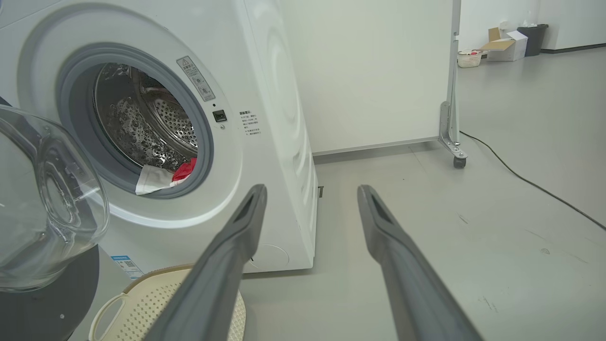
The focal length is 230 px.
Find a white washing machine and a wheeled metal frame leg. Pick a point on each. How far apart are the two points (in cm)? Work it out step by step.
White washing machine: pixel (158, 75), depth ≈ 38.4 cm
Wheeled metal frame leg: pixel (459, 160), depth ≈ 89.8 cm
Offset in the image plane ≈ 86.1 cm
Depth offset = 89.8 - 38.4 = 51.4 cm
Distance = √(offset in the image plane² + depth offset²) = √(86.1² + 51.4²) = 100.3 cm
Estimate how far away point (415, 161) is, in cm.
104.1
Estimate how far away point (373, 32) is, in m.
0.796
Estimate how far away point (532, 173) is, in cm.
79.8
